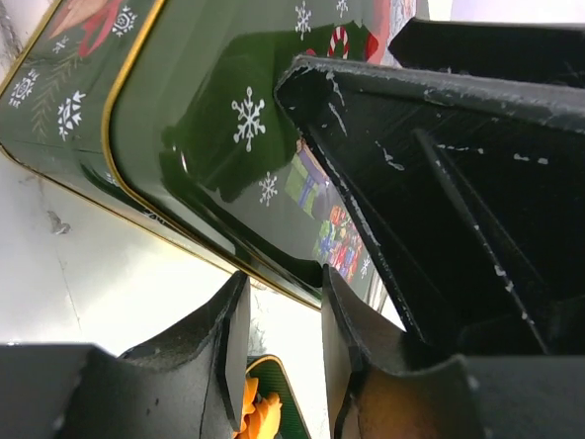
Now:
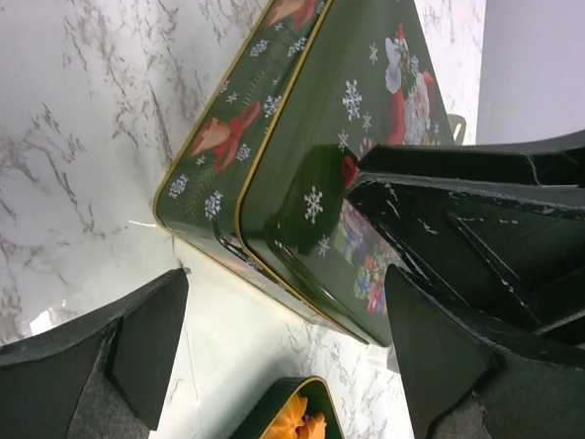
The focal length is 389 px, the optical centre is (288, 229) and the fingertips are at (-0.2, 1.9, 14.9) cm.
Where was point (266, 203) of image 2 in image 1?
[158, 106]
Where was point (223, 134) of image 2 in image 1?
[99, 0]
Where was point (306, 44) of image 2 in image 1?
out of view
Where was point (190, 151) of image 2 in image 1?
[48, 33]
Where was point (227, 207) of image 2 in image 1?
[92, 115]
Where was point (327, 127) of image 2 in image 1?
out of view
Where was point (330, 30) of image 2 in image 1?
out of view
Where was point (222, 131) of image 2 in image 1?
out of view
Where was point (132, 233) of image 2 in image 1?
out of view
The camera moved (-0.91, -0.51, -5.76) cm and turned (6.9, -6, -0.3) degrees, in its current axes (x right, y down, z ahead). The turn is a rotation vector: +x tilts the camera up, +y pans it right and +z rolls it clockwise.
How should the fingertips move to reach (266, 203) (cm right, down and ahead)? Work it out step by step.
Match in image 1: (158, 106)
Lens distortion: small
With the camera's turn undone = (158, 106) rotated by (-6.9, 6, 0.3) degrees = (206, 158)
Disparity in x = 206 - 266 = -60 px
Pixels from centre = 206 - 288 = -82 px
Depth = (focal length * move right - pixels from centre * move ahead) / disparity = (389 * (-0.91) - (-82) * (-5.76)) / (-60) = (-353.99 - 472.32) / (-60) = -826.31 / (-60) = 13.8 cm
Right of the camera = (x - centre x) * depth / focal length = (266 - 288) * 13.8 / 389 = -0.8 cm
Down from the camera = (y - centre y) * depth / focal length = (203 - 229) * 13.8 / 389 = -0.9 cm
Offset = (right, down, depth) - fingertips = (-0.8, -0.9, 13.8) - (-0.2, 1.9, 14.9) = (-0.6, -2.8, -1.1) cm
Between the fingers? no
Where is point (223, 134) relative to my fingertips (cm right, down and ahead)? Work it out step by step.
Match in image 1: (99, 0)
Lens distortion: small
With the camera's turn undone = (99, 0) rotated by (-6.9, 6, 0.3) degrees = (157, 66)
Disparity in y = 66 - 134 = -68 px
Pixels from centre = 66 - 229 = -163 px
Depth = (focal length * move down - pixels from centre * move ahead) / disparity = (389 * (-0.51) - (-163) * (-5.76)) / (-68) = (-198.39 - 938.88) / (-68) = -1137.27 / (-68) = 16.7 cm
Right of the camera = (x - centre x) * depth / focal length = (223 - 288) * 16.7 / 389 = -2.8 cm
Down from the camera = (y - centre y) * depth / focal length = (134 - 229) * 16.7 / 389 = -4.1 cm
Offset = (right, down, depth) - fingertips = (-2.8, -4.1, 16.7) - (-0.2, 1.9, 14.9) = (-2.6, -6.0, 1.8) cm
Between the fingers? no
